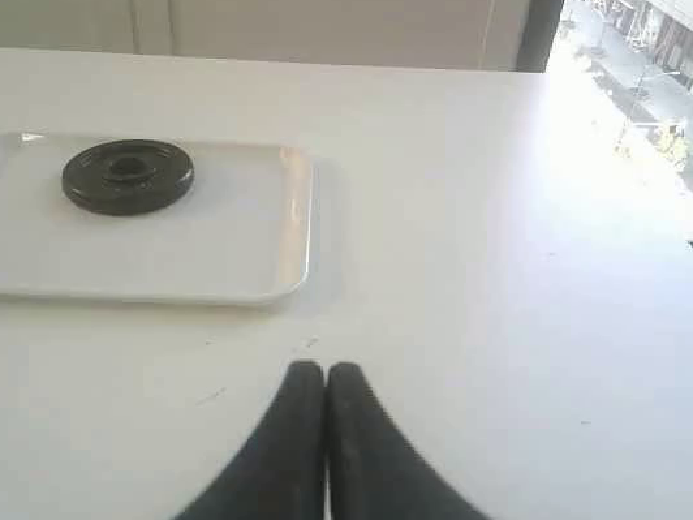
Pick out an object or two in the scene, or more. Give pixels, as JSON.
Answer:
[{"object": "window", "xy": [659, 55]}]

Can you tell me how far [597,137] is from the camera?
1.958 ft

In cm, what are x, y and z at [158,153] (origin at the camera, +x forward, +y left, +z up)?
(47.4, 14.1, 8.0)

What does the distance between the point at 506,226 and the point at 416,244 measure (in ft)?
0.238

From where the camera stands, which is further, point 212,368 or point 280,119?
point 280,119

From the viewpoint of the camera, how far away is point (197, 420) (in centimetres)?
30.0

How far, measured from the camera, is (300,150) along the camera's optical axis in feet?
1.723

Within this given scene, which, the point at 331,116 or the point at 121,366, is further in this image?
the point at 331,116

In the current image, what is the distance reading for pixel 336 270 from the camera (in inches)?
15.83

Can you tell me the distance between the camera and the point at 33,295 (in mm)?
358

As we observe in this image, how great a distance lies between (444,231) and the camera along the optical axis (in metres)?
0.448

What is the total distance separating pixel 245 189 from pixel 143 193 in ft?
0.249

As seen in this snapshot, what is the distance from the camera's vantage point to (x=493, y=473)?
291mm

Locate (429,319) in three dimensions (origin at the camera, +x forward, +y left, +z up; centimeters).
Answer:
(37.1, -4.7, -3.4)

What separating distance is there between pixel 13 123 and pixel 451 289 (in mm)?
398

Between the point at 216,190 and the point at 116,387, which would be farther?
the point at 216,190

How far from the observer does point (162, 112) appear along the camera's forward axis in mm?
573

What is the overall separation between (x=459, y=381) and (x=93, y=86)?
47.3 cm
